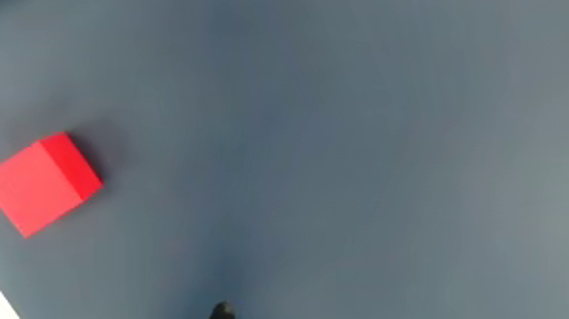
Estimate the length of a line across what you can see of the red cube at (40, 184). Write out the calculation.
Physical size ≈ 3.4 cm
Endpoints: (1, 209), (85, 157)
Size in pixels = √((85 - 1)² + (209 - 157)²) = 99 px
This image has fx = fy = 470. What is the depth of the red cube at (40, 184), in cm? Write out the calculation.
Distance from the camera = focal length · physical size / size in pixels = 470 · 3.4 / 99 = 16.1 cm
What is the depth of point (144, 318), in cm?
19.9
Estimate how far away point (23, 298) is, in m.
0.19
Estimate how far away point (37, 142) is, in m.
0.16
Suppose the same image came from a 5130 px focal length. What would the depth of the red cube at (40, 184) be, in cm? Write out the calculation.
Distance from the camera = focal length · physical size / size in pixels = 5130 · 3.4 / 99 = 176.2 cm
